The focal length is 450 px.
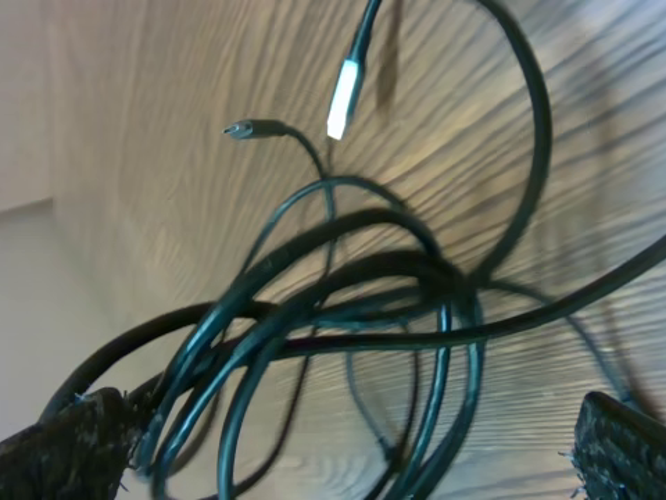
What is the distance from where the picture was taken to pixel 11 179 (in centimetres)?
72.3

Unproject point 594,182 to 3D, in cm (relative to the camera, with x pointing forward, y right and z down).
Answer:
(15.7, 9.5, -2.4)

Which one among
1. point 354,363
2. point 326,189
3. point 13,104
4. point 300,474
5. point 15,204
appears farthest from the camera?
point 15,204

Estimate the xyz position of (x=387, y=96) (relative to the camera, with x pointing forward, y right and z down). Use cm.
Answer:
(20.8, 2.6, -7.2)

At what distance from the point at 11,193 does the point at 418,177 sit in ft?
2.571

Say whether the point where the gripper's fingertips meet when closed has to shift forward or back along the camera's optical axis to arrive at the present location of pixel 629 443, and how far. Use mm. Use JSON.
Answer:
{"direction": "back", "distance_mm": 20}

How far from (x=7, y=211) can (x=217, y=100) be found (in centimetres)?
68.0

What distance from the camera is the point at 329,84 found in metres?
0.232

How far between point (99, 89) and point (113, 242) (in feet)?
0.850

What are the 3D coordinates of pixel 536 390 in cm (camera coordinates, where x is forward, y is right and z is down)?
(21.3, 9.9, 6.8)

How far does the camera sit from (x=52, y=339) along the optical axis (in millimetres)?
797

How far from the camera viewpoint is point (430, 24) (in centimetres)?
17.8

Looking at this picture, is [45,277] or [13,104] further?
[45,277]

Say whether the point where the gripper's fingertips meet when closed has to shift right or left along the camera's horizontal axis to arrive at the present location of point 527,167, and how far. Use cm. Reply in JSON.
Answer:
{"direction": "right", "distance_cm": 7.1}

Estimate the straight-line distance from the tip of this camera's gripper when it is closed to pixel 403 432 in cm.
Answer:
24.2

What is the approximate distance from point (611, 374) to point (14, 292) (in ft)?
2.953

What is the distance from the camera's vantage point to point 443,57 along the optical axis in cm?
18.0

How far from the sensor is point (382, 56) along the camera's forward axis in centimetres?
20.1

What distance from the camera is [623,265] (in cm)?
16.0

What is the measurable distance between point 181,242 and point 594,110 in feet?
1.333

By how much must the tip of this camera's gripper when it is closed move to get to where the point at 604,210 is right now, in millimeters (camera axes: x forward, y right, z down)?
(63, 93, -49)

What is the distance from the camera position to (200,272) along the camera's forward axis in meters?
0.462

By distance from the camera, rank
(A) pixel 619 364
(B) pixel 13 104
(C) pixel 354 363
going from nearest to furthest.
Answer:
(A) pixel 619 364 → (C) pixel 354 363 → (B) pixel 13 104

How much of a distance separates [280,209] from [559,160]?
19.0cm

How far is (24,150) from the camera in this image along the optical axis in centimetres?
67.6

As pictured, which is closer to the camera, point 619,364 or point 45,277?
point 619,364

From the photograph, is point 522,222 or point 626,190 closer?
point 626,190
